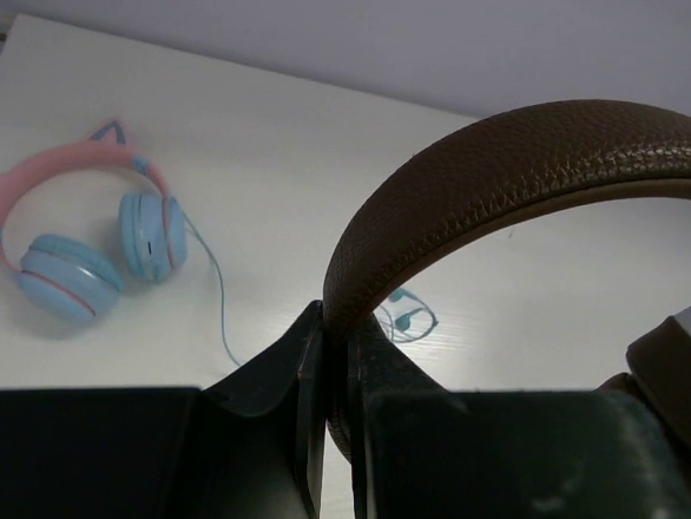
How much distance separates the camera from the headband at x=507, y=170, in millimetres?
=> 93mm
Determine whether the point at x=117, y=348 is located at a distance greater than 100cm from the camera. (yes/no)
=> no
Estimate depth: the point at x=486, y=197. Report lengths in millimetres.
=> 93mm
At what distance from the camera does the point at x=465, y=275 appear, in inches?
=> 23in
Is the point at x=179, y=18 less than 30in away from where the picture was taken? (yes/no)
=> yes
